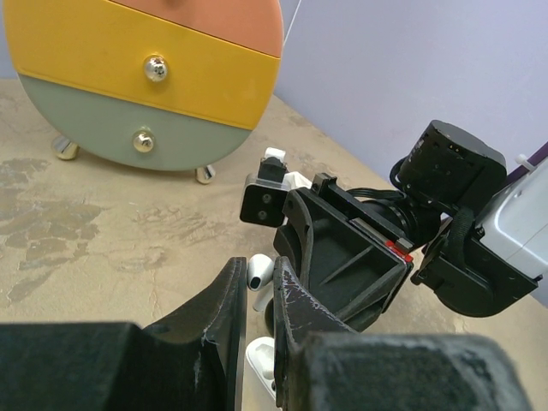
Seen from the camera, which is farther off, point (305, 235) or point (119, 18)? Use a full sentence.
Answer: Of point (305, 235) and point (119, 18), the camera is farther from point (119, 18).
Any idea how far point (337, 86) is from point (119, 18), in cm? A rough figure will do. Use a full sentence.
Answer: The Euclidean distance from point (337, 86) to point (119, 18) measures 50 centimeters.
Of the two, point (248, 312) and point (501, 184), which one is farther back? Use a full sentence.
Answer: When point (248, 312) and point (501, 184) are compared by camera distance, the farther is point (248, 312).
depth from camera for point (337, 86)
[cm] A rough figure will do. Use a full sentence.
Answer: The picture puts point (337, 86) at a depth of 69 centimeters.
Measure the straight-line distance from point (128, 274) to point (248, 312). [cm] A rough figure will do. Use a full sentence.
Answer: Between point (128, 274) and point (248, 312), the distance is 11 centimeters.
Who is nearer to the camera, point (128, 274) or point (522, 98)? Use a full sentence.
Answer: Comparing point (128, 274) with point (522, 98), the nearer to the camera is point (128, 274).
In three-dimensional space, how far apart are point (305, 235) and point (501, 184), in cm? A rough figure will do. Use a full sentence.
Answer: The distance of point (305, 235) from point (501, 184) is about 15 centimeters.
